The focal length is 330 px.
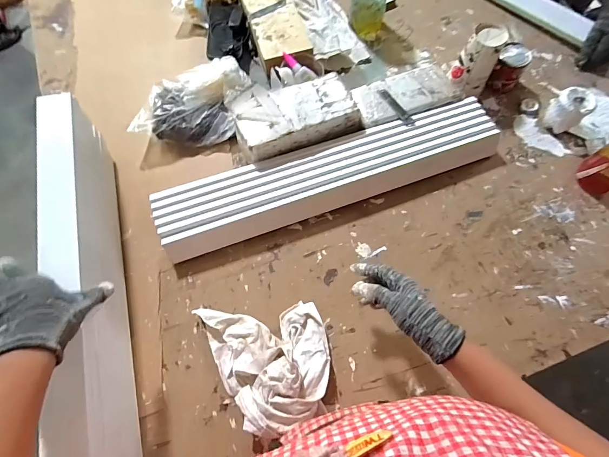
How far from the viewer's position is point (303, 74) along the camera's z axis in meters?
0.706

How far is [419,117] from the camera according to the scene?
65.6 cm

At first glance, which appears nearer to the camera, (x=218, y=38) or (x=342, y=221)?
(x=342, y=221)

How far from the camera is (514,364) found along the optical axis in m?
0.539

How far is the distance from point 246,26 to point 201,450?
2.810 ft

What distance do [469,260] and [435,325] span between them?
0.852 feet

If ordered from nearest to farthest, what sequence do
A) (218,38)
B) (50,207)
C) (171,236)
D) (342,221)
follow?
1. (50,207)
2. (171,236)
3. (342,221)
4. (218,38)

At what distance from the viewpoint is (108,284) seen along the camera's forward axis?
17.50 inches

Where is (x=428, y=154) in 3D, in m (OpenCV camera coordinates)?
(0.243, -0.146, 0.656)

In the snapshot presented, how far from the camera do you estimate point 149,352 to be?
54.8cm

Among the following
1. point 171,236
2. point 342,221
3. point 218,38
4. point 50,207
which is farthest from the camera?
point 218,38

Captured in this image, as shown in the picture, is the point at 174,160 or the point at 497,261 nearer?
the point at 497,261

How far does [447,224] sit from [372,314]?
23.1 centimetres

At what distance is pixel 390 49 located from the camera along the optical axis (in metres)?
0.812

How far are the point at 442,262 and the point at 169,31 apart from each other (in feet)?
2.747

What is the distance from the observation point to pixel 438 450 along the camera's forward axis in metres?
0.210

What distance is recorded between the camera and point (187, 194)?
0.609 meters

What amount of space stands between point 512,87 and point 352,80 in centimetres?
34.0

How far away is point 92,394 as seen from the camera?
1.306ft

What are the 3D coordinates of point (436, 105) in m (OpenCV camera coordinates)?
(0.264, -0.244, 0.666)

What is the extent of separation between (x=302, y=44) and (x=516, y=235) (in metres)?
0.580

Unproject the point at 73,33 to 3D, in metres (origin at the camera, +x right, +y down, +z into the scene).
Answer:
(-0.564, -0.474, 0.814)
